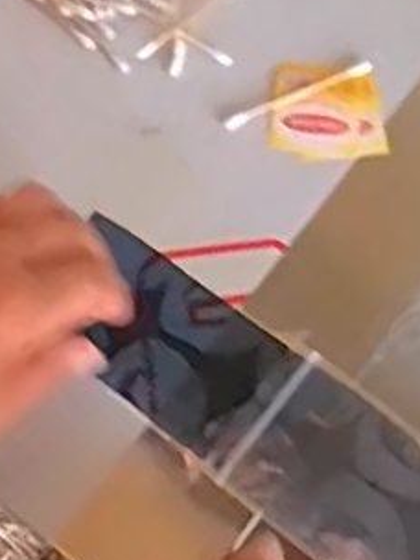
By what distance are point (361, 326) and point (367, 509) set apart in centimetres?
7.6

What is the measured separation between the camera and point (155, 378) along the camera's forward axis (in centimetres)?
44.8

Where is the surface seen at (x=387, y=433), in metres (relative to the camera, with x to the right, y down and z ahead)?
(0.072, 0.062, 0.447)

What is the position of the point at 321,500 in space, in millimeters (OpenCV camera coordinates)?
(44, 88, 438)

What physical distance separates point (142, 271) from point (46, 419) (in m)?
0.075

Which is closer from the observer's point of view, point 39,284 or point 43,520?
point 39,284

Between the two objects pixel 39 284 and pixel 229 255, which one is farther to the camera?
pixel 229 255

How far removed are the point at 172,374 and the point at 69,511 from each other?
7.0cm

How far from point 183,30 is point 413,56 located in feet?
0.348

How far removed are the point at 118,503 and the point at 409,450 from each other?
12.0cm

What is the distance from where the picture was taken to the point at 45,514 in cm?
43.3

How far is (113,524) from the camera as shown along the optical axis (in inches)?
16.96

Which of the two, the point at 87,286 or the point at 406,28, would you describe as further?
the point at 406,28

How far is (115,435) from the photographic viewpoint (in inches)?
17.38

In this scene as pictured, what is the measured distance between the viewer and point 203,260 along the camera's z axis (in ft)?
1.518

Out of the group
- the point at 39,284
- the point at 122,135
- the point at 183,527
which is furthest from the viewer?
the point at 122,135

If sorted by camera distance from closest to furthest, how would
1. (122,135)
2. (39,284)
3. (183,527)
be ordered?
(39,284) < (183,527) < (122,135)

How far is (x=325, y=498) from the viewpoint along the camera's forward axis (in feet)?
1.436

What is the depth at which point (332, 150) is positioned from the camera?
0.481 meters

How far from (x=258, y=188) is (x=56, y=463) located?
148 millimetres

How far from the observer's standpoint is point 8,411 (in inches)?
14.53

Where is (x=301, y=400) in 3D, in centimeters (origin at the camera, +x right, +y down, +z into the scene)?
(3.7, 5.0, 44.8)

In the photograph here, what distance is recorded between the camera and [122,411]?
44.4cm
